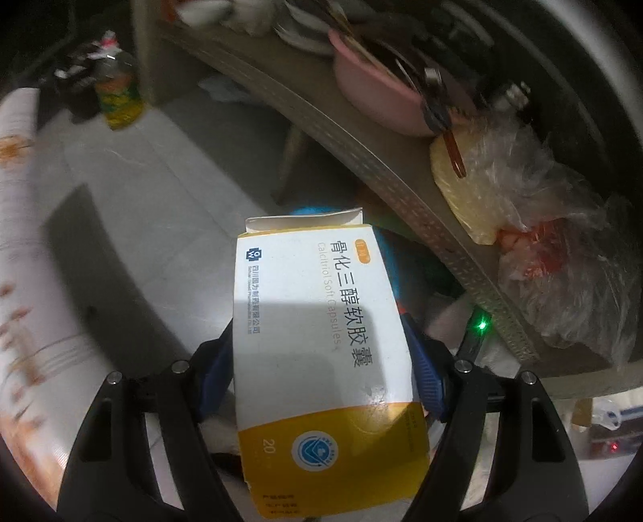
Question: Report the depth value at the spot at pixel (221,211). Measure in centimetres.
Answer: 60.2 cm

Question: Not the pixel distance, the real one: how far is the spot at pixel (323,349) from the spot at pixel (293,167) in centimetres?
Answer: 48.1 cm

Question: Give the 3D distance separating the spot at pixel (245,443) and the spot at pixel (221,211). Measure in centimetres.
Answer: 61.7 cm

